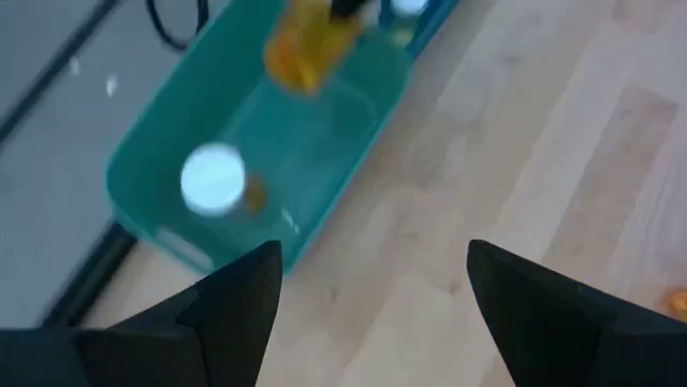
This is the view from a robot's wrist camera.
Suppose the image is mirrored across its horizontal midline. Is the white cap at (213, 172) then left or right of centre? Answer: left
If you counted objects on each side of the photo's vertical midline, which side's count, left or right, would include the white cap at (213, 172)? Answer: left
